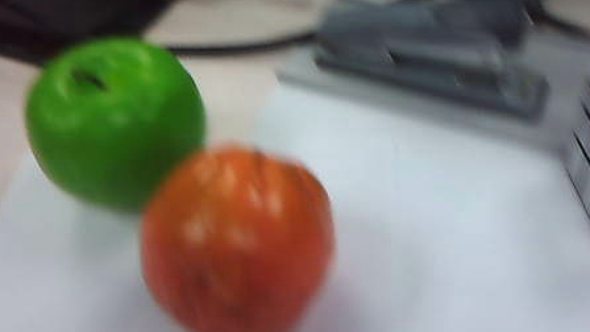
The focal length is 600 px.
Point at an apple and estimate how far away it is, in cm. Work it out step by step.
Pixel: (115, 119)
Opposite edges: (51, 181), (173, 54)
Apparent size = sqrt((173 - 51)**2 + (181 - 54)**2) = 176 px
Actual size ~ 8.1 cm
Depth = focal length * actual size / apparent size = 600 * 8.1 / 176 = 27.6 cm
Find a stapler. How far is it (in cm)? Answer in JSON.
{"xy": [433, 57], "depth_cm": 34.1}
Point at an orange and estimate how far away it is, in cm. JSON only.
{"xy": [237, 241], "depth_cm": 21.0}
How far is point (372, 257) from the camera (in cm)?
28.3
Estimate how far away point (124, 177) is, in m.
0.28
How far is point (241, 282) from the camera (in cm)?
21.0
